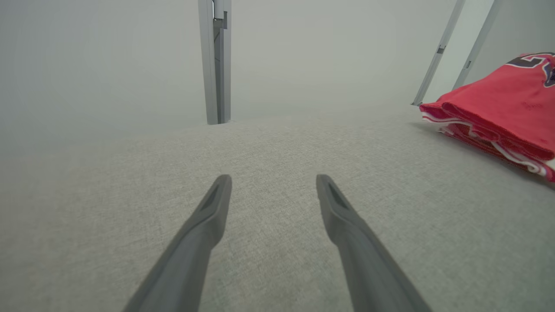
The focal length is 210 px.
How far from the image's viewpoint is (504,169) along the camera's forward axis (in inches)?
10.18

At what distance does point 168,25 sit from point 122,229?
18.10 inches

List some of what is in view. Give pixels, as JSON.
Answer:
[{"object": "garment", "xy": [499, 112]}]

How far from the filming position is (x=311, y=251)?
0.128 metres

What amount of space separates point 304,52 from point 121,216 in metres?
0.628

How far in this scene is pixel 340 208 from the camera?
0.084m

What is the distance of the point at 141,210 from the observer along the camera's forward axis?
0.140 m

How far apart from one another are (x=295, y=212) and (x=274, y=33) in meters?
0.543

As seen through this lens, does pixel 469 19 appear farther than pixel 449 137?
Yes

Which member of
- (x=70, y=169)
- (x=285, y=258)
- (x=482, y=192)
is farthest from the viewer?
(x=482, y=192)

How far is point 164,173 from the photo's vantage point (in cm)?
17.6

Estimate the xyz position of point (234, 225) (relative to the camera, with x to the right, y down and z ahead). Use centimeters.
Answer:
(-2.8, 3.8, 13.7)

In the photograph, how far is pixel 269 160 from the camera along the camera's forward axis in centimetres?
20.7

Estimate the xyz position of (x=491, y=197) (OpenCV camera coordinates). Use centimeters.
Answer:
(21.2, 3.1, 20.2)

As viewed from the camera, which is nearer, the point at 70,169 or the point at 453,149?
the point at 70,169

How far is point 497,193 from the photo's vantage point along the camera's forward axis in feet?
0.686

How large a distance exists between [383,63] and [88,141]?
37.57 inches

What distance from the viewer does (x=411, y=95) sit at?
40.26 inches
